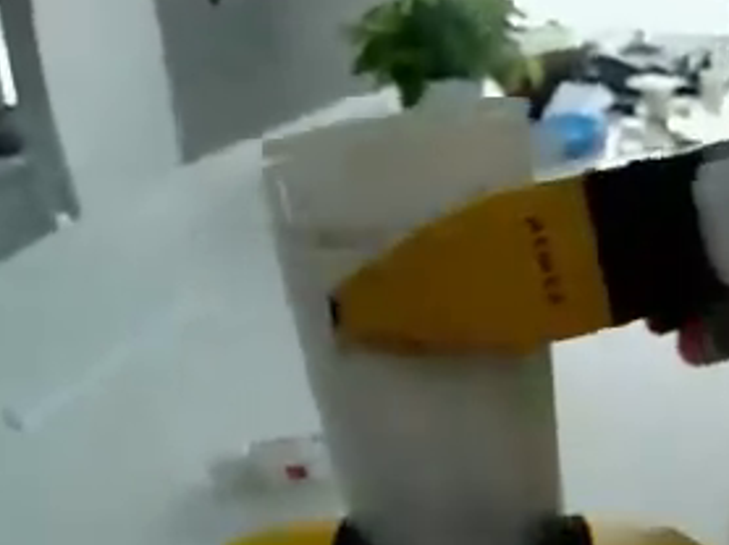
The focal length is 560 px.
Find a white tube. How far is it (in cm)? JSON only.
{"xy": [444, 441], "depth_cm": 9.1}
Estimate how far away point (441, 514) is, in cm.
9.3
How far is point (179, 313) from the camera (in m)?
0.579
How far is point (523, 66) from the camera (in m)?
0.978
